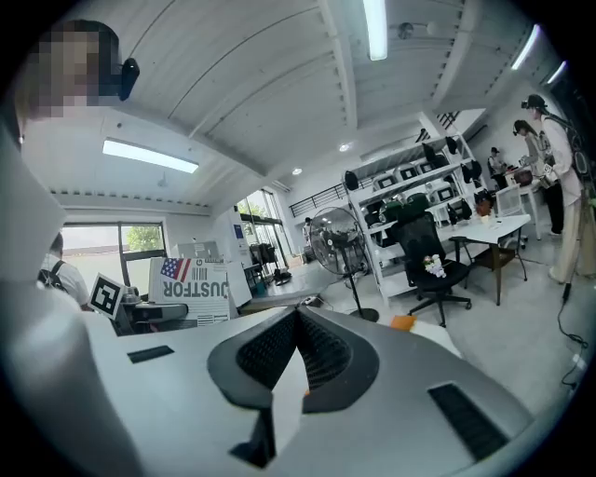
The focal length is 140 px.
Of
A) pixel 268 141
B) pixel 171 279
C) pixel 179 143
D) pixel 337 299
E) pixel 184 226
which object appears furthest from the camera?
pixel 184 226

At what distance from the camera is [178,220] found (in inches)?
107.99

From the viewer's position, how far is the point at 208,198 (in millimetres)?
3132

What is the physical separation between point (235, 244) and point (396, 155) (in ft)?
14.452

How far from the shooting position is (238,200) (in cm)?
330.1

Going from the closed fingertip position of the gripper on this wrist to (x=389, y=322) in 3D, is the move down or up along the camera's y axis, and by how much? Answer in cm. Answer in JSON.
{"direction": "down", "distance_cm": 90.8}

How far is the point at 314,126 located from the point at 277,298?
3473 millimetres

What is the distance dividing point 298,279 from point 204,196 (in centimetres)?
329.0

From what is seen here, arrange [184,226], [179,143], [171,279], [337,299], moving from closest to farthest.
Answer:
[171,279]
[179,143]
[337,299]
[184,226]

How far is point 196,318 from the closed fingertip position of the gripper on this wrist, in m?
0.250

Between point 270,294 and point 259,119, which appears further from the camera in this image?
point 270,294

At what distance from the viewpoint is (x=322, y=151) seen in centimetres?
244.7

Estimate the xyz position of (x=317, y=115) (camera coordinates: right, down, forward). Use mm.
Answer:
(319, -1905, 1811)

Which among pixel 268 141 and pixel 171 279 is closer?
pixel 171 279

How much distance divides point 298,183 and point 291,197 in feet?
3.014

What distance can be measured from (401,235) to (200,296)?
5.941 ft

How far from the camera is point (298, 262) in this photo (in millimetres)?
6795

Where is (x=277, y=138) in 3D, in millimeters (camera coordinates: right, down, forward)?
(-334, -1661, 2086)

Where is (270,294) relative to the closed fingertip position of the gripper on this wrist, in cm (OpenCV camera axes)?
(-62.4, 134.3, 309.8)

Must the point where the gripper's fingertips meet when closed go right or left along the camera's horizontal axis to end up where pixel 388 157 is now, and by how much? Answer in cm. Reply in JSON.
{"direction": "right", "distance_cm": 125.2}

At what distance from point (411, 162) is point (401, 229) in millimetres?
1453

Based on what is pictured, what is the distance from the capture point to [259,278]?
4435 millimetres

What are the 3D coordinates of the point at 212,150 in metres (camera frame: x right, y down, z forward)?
(-1.167, -1.198, 1.607)

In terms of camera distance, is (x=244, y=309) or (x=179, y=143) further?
(x=244, y=309)

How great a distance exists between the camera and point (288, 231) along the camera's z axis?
6997 millimetres

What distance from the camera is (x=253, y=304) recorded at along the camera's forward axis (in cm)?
314.5

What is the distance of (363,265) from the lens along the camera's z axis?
2.429m
